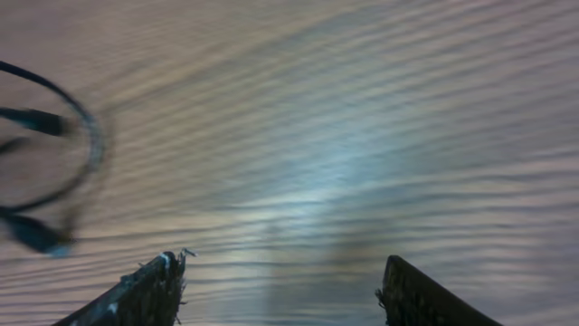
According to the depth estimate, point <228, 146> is 20.0 centimetres from the camera.
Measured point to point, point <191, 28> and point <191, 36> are 0.7 centimetres apart.
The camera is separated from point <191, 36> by 22.2 centimetres.
